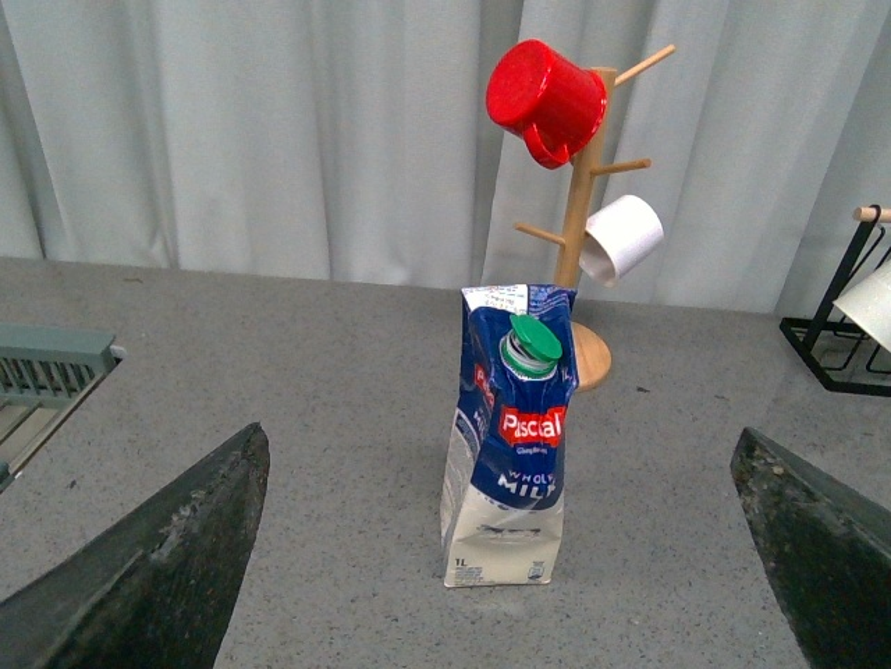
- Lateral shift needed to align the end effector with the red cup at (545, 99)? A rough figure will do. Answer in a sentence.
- To be in line with the red cup at (545, 99), the fingertips should slide 63 mm to the right.
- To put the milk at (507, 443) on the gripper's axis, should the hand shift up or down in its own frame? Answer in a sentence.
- In the gripper frame, pointing straight at the milk at (507, 443) requires the gripper to move down.
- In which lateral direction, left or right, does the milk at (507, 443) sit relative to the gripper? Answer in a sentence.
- The milk at (507, 443) is positioned to the gripper's right.
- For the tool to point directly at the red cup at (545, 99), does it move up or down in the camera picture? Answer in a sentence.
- For the fingers to point right at the red cup at (545, 99), the wrist-cam view says move up.
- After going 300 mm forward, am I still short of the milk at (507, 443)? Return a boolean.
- false
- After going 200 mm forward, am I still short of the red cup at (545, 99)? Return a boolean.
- true
